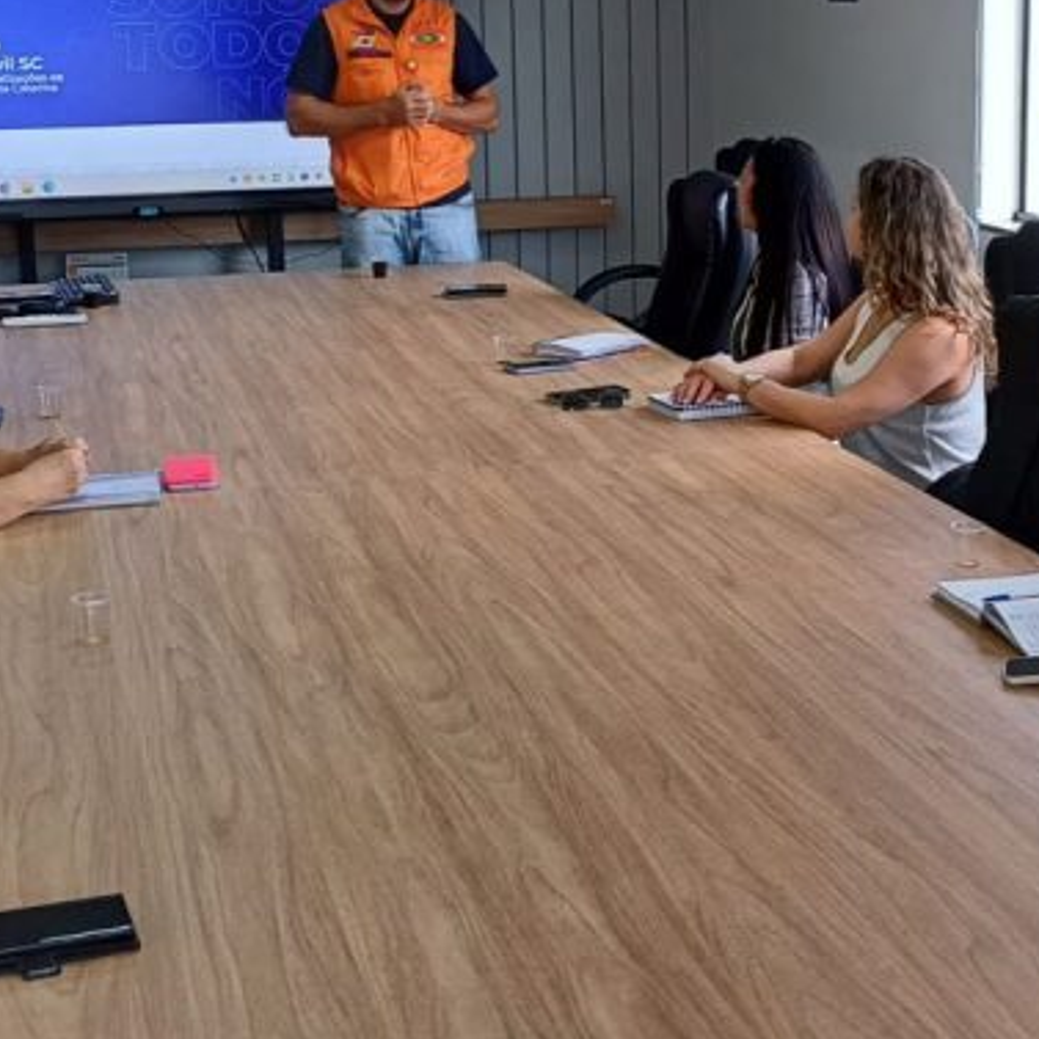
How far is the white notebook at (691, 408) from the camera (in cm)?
383.7
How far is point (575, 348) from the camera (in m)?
4.480
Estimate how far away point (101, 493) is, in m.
3.259
